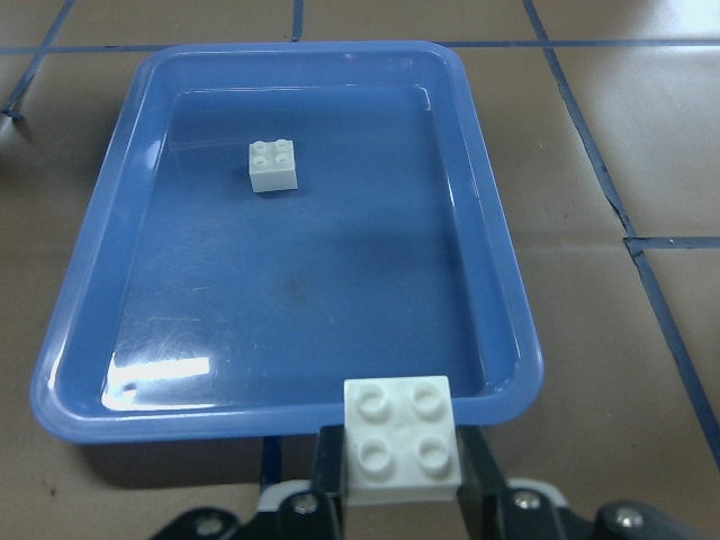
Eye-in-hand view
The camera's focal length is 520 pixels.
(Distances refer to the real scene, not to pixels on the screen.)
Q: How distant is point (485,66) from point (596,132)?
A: about 0.120 meters
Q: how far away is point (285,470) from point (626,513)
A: about 0.194 meters
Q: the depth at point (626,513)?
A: about 0.104 meters
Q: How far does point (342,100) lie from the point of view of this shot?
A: about 0.447 meters
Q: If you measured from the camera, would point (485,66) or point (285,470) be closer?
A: point (285,470)
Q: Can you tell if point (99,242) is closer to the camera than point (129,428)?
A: no
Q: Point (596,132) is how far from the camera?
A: about 0.427 meters
